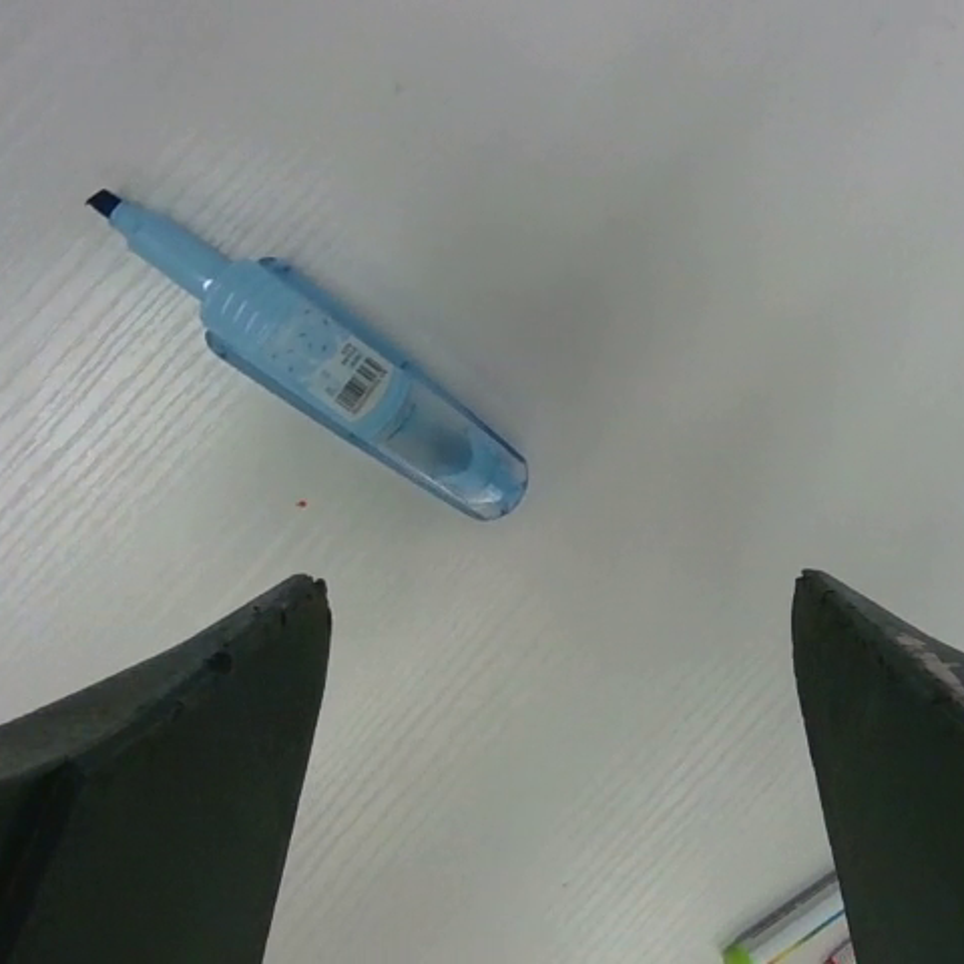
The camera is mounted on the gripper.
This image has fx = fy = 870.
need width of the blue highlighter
2.6 cm.
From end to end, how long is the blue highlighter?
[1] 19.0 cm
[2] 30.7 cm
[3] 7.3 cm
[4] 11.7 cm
4
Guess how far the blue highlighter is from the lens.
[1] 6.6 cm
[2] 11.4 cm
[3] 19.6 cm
3
